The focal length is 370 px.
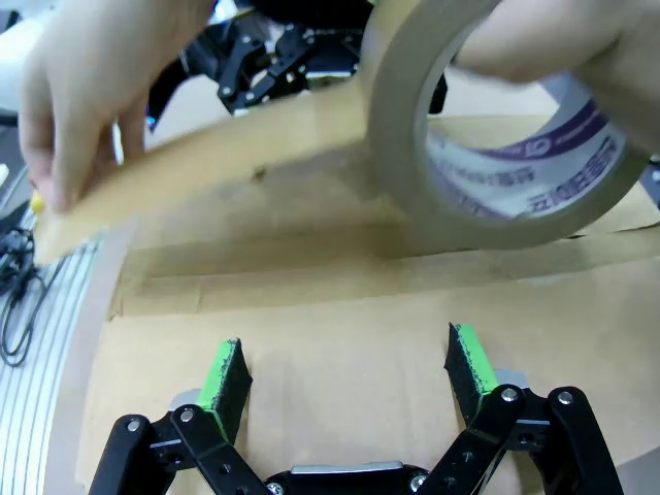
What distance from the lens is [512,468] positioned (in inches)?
5.93

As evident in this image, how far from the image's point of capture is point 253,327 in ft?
0.908

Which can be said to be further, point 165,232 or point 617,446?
point 165,232

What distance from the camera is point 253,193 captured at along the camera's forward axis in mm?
376

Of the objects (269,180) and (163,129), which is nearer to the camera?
(269,180)

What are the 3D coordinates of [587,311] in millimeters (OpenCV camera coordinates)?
(202, 44, 244)

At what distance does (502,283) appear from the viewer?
0.273 metres

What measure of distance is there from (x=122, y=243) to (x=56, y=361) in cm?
26.1

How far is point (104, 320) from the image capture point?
0.988 feet

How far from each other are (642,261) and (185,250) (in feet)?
1.427

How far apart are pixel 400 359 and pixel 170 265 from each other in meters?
0.223

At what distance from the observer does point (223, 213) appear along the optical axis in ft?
1.191

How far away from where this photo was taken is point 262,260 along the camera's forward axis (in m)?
0.318

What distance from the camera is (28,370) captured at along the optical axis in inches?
16.86

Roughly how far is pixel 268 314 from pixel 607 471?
0.810 ft

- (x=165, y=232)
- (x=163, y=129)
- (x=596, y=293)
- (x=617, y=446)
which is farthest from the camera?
(x=163, y=129)

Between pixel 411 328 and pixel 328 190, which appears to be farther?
pixel 328 190

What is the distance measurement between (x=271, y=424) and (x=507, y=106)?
1.509 feet

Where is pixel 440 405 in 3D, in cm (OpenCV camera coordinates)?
(7.1, 9.7, 22.1)

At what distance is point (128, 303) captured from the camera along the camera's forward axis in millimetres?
308

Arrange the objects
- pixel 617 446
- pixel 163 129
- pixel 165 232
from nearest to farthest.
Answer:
pixel 617 446 < pixel 165 232 < pixel 163 129

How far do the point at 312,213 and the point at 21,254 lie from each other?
0.623m

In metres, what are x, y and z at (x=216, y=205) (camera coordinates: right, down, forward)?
(-0.118, -0.052, 0.372)
